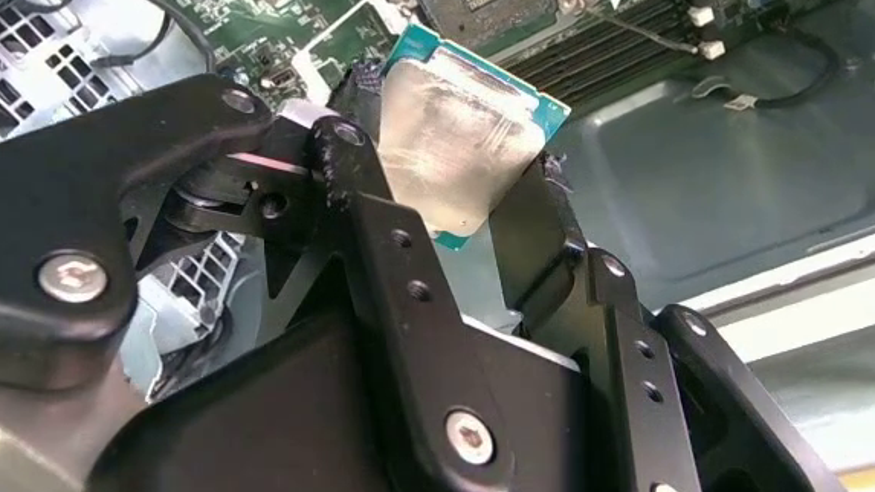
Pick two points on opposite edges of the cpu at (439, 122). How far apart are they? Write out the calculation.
Real span: about 4.2 cm
Edge pixels: (382, 77), (514, 182)
Apparent span = sqrt((514 - 382)^2 + (182 - 77)^2) = 169 px
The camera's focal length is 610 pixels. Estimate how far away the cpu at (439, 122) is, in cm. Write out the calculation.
Depth = focal length * real span / apparent span = 610 * 4.2 / 169 = 15.2 cm
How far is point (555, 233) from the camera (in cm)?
13.0
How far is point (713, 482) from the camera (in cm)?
9.4
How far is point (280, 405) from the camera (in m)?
0.063
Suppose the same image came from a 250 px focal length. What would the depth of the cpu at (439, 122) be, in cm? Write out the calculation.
Depth = focal length * real span / apparent span = 250 * 4.2 / 169 = 6.2 cm
